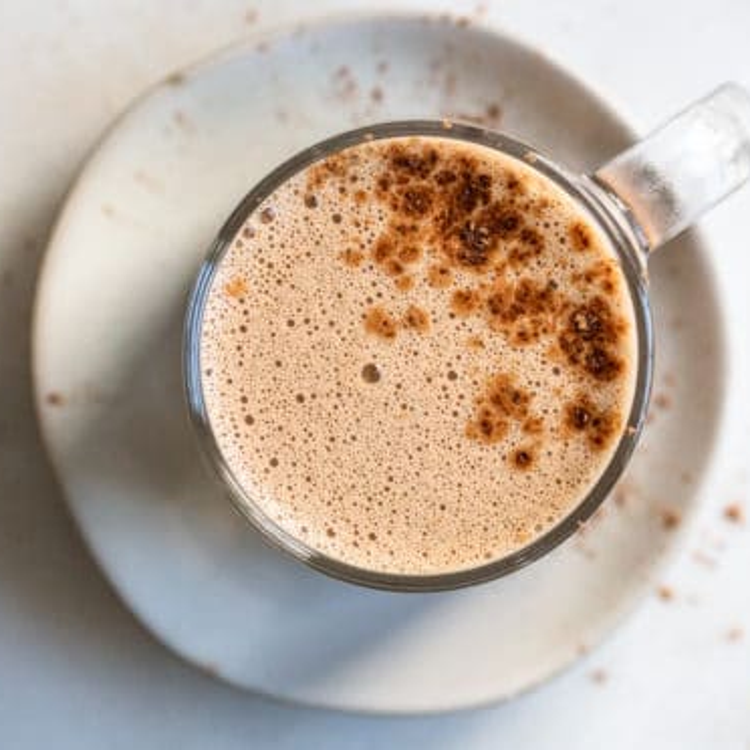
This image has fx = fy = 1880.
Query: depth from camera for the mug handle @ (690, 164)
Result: From the lens, the mug handle @ (690, 164) is about 0.349 meters away.
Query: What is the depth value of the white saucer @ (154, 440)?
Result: From the viewpoint of this photo, the white saucer @ (154, 440) is 0.368 meters away.
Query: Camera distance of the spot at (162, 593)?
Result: From where the picture was taken, the spot at (162, 593) is about 0.365 meters away.
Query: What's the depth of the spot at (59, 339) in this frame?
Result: The spot at (59, 339) lies at roughly 0.360 meters from the camera.
